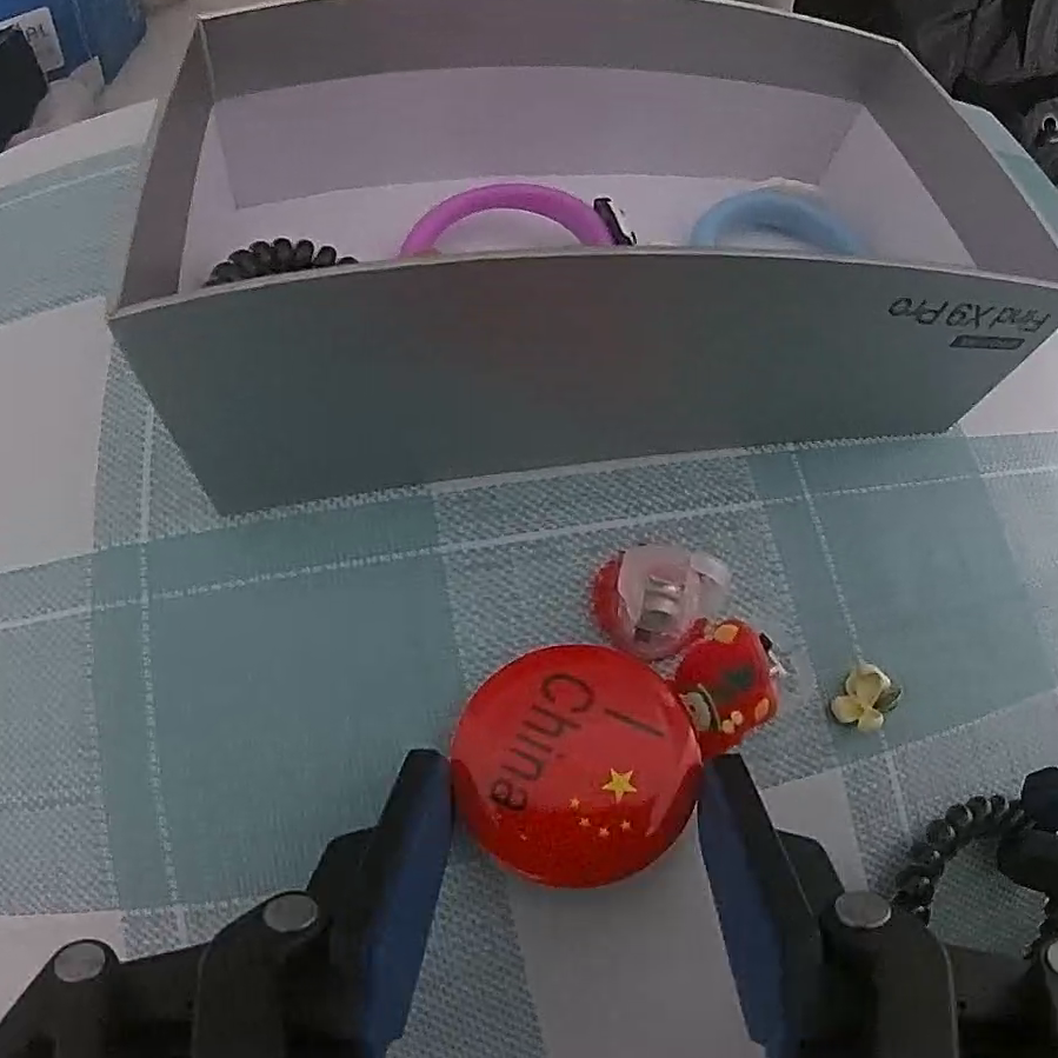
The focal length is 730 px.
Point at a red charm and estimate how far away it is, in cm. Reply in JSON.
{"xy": [729, 698], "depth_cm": 12.3}
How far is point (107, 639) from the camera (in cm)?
12.2
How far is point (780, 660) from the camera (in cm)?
14.5
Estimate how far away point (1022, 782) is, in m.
0.145
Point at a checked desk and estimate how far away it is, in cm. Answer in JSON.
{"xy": [220, 645], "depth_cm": 12.7}
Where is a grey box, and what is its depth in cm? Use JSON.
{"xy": [573, 363], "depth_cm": 11.5}
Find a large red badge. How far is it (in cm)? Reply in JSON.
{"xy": [579, 783], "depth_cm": 11.4}
